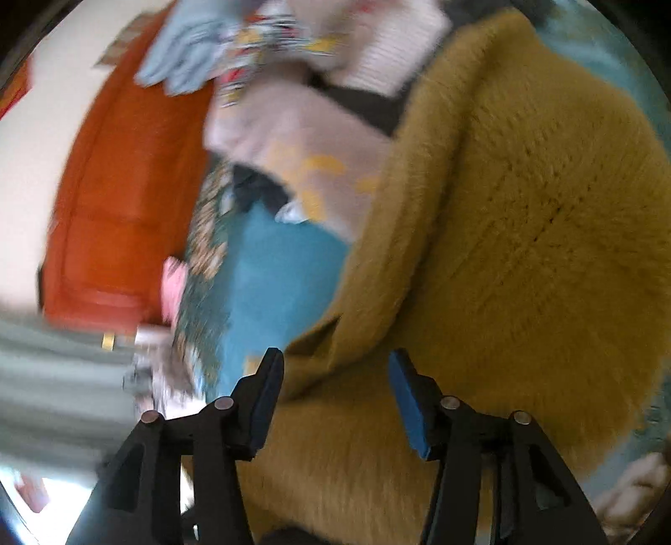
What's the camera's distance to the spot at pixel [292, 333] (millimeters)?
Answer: 297 mm
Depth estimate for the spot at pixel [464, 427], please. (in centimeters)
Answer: 6.1 cm
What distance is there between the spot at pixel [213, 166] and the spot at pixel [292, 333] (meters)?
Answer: 0.742 m
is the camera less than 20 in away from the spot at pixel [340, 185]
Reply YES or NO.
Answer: YES
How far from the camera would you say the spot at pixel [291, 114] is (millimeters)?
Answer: 229 mm
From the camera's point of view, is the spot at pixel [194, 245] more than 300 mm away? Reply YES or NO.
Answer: YES
